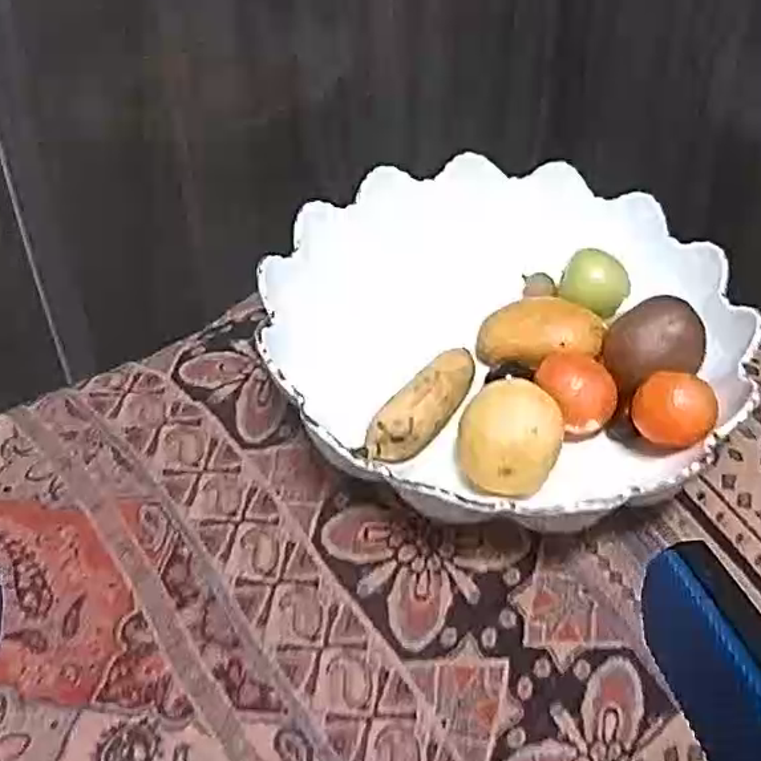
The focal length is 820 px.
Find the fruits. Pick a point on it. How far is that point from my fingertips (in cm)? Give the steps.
Where the fingertips would meet: pixel (320, 531), depth ≈ 13.1 cm
Fruits: pixel (563, 368), depth ≈ 42.8 cm
Ahead = object depth - fingertip depth = 42.8 - 13.1 = 29.7 cm
Right of the fingertips ≈ 13.0 cm
Down from the fingertips ≈ -0.8 cm
Straight-line distance = √(ahead² + right² + down²) = √(29.7² + 13.0² + (-0.8)²) = 32.4 cm
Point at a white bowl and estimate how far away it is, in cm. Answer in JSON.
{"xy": [664, 267], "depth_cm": 48.7}
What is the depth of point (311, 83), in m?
0.54
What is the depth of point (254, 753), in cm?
31.7
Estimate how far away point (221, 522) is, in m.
0.41
